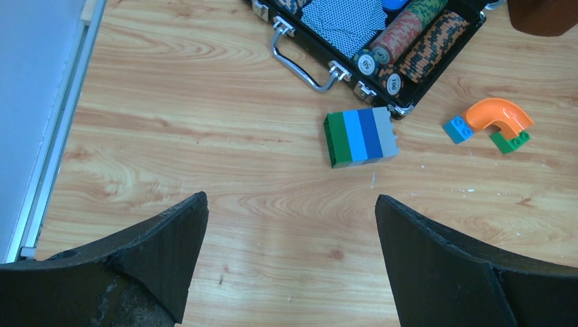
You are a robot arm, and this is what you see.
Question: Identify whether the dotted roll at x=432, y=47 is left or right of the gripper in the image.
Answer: right

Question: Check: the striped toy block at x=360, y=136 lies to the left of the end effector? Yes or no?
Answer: No.

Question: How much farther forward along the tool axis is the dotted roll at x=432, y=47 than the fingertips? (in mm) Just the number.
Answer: 283

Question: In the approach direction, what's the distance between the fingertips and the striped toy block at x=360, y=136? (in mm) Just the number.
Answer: 172

